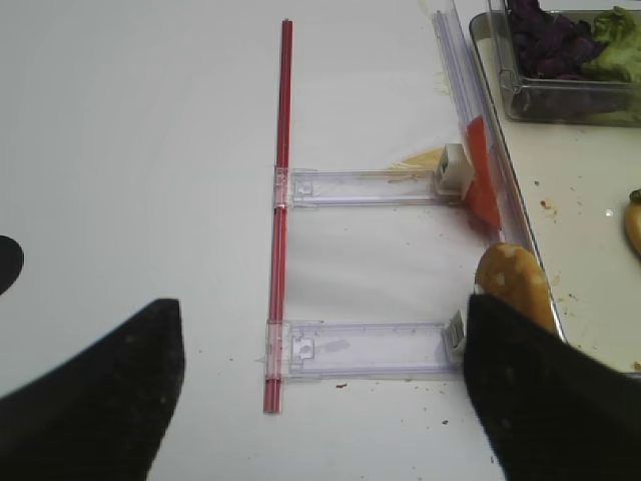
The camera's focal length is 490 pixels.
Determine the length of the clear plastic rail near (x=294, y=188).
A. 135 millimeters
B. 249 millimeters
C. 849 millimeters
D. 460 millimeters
A
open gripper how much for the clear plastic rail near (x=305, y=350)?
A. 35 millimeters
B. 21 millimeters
A
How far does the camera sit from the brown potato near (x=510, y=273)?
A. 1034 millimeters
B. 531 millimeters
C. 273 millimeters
C
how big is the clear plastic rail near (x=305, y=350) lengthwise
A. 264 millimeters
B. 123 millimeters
B
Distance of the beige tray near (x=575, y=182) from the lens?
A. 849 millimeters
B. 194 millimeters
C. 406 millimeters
C
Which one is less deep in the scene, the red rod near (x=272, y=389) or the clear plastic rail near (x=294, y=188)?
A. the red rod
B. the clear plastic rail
A
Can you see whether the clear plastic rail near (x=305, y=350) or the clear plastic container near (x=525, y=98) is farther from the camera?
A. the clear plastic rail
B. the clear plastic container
B
